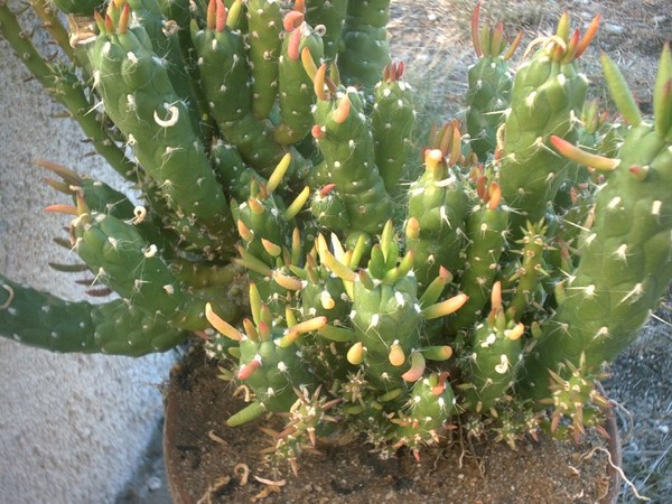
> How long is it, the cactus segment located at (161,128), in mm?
179 mm
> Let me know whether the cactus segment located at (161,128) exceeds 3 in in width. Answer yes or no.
no
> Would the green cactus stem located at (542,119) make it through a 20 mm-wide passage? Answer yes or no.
no
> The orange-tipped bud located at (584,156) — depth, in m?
0.630 m
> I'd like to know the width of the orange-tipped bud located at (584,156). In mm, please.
7 mm
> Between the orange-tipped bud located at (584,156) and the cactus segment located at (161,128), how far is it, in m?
0.287 m
